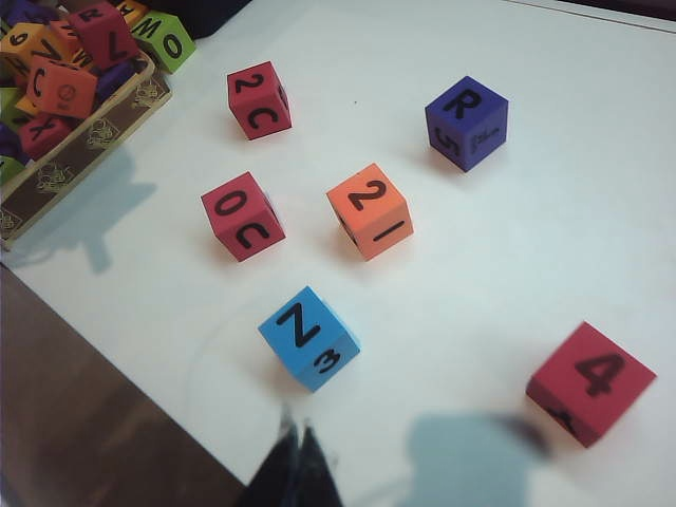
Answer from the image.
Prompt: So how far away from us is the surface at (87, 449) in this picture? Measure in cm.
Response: 120.3cm or so.

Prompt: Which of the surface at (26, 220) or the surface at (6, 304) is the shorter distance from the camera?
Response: It looks like the surface at (26, 220) is nearer.

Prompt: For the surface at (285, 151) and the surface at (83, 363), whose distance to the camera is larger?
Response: The surface at (83, 363) is the farther one.

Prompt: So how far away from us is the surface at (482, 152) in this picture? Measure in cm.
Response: Close to 43.6cm.

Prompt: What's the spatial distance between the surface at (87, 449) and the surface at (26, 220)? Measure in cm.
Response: It's about 88.9cm.

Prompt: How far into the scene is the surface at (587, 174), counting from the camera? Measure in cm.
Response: It's about 41.2cm away.

